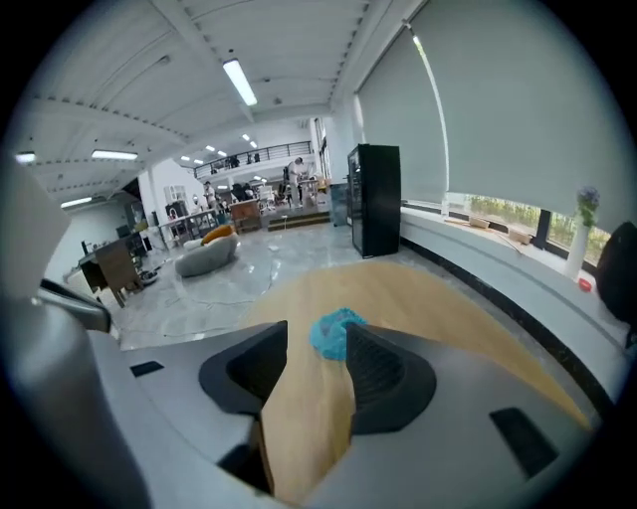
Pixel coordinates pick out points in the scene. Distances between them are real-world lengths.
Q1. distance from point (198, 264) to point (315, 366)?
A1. around 1.83 metres

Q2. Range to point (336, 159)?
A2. around 3.51 metres

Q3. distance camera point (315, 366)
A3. around 0.18 metres

